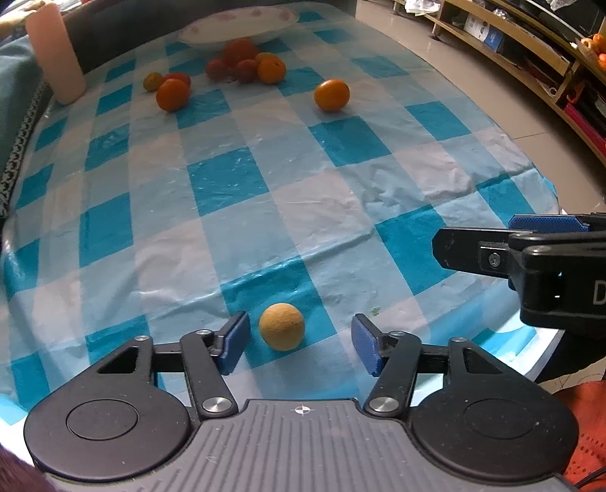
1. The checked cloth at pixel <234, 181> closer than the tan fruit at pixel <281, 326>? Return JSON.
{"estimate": false}
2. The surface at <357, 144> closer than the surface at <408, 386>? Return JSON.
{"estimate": false}
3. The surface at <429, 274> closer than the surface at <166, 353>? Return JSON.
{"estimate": false}
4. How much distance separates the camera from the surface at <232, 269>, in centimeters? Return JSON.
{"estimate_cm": 18.2}
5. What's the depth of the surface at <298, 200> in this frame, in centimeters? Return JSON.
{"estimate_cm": 20.6}
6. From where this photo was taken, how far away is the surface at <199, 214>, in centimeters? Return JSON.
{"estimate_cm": 20.0}
